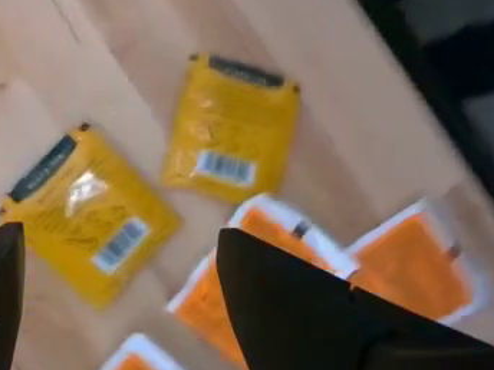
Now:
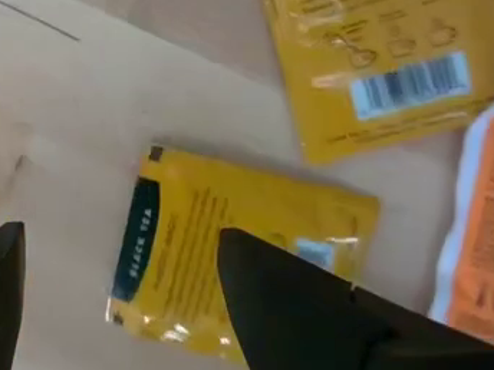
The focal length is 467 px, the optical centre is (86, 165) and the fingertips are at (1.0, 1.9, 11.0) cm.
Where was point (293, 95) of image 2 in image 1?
[173, 139]
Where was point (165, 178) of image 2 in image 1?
[81, 143]
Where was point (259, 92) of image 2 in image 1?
[156, 129]
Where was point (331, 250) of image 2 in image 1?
[146, 231]
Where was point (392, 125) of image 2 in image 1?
[209, 182]
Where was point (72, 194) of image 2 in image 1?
[21, 122]
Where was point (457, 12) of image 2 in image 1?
[263, 145]
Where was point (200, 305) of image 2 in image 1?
[59, 224]
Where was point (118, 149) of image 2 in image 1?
[63, 114]
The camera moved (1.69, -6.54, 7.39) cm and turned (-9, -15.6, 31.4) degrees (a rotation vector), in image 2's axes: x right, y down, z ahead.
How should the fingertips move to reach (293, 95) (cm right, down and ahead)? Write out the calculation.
In image 1: (173, 139)
Lens distortion: small
Corrected for the turn = (173, 139) rotated by (9, 15.6, -31.4) degrees = (262, -22)
Disparity in y = -22 - 95 = -117 px
Pixels from centre = -22 - 165 = -187 px
Depth = (focal length * move down - pixels from centre * move ahead) / disparity = (467 * (-6.54) - (-187) * 7.39) / (-117) = (-3054.18 - (-1381.93)) / (-117) = -1672.25 / (-117) = 14.3 cm
Right of the camera = (x - centre x) * depth / focal length = (293 - 86) * 14.3 / 467 = 6.3 cm
Down from the camera = (y - centre y) * depth / focal length = (95 - 165) * 14.3 / 467 = -2.1 cm
Offset = (right, down, depth) - fingertips = (6.3, -2.1, 14.3) - (1.0, 1.9, 11.0) = (5.3, -4.0, 3.3) cm
Between the fingers? no
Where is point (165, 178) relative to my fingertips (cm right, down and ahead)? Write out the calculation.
In image 1: (81, 143)
Lens distortion: small
Corrected for the turn = (81, 143) rotated by (9, 15.6, -31.4) degrees = (174, 41)
Disparity in y = 41 - 178 = -137 px
Pixels from centre = 41 - 165 = -124 px
Depth = (focal length * move down - pixels from centre * move ahead) / disparity = (467 * (-6.54) - (-124) * 7.39) / (-137) = (-3054.18 - (-916.36)) / (-137) = -2137.82 / (-137) = 15.6 cm
Right of the camera = (x - centre x) * depth / focal length = (165 - 86) * 15.6 / 467 = 2.6 cm
Down from the camera = (y - centre y) * depth / focal length = (178 - 165) * 15.6 / 467 = 0.4 cm
Offset = (right, down, depth) - fingertips = (2.6, 0.4, 15.6) - (1.0, 1.9, 11.0) = (1.6, -1.5, 4.6) cm
Between the fingers? no
